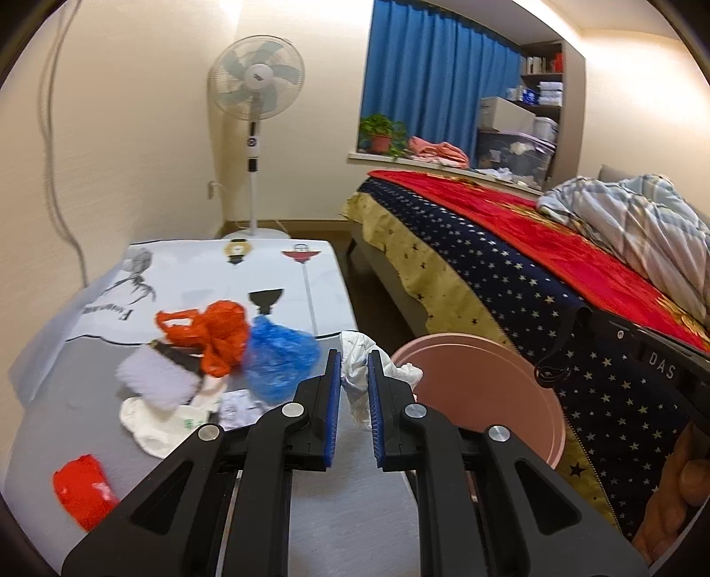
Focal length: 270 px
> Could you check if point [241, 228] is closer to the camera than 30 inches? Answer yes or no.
No
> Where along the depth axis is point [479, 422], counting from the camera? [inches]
The depth is 15.5 inches.
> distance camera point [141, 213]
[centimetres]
Close to 52.3 centimetres.
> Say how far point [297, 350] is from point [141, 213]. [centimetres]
~60.1 centimetres
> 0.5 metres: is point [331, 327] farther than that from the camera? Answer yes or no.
No
